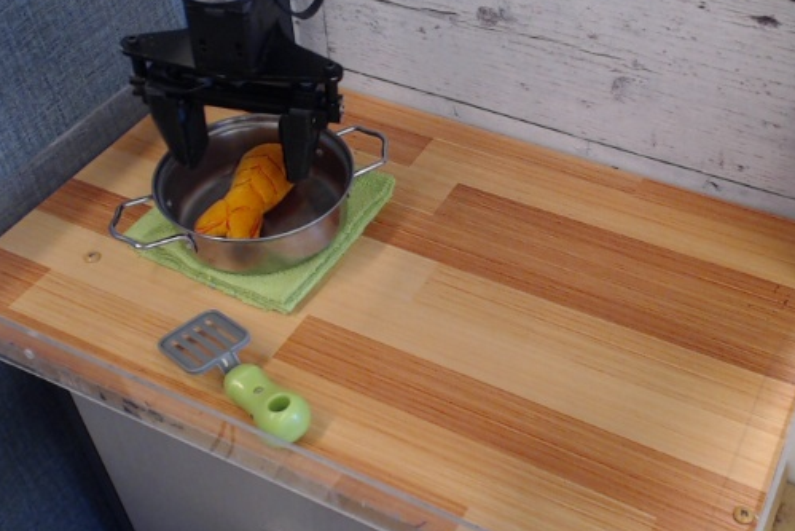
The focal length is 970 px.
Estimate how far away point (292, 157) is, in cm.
47.3
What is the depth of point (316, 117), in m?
0.462
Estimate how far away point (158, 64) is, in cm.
45.5
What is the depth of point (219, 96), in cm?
46.0
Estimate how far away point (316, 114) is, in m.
0.461
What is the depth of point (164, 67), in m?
0.454
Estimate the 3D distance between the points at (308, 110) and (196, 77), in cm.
6.0
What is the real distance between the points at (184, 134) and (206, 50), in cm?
5.7
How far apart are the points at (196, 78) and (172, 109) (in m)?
0.019
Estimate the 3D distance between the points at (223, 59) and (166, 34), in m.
0.040
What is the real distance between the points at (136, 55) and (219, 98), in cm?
4.1
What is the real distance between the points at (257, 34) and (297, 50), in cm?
2.4
